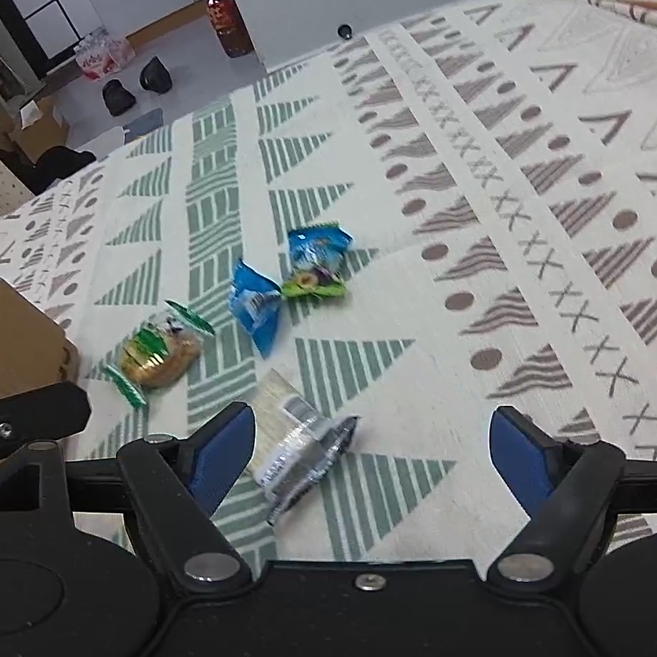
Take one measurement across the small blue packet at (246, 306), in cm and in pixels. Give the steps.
Physical span ≈ 3.4 cm
Edge pixels: (228, 303), (278, 313)
Span in the image = √((278 - 228)² + (313 - 303)²) = 51 px
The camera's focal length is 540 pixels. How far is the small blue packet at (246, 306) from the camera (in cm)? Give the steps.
Depth = focal length · physical span / span in the image = 540 · 3.4 / 51 = 36.0 cm
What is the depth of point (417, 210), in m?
0.388
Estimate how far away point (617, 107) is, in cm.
38.3
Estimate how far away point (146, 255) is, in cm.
47.0
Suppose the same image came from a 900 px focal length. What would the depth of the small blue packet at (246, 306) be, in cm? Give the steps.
Depth = focal length · physical span / span in the image = 900 · 3.4 / 51 = 60.0 cm
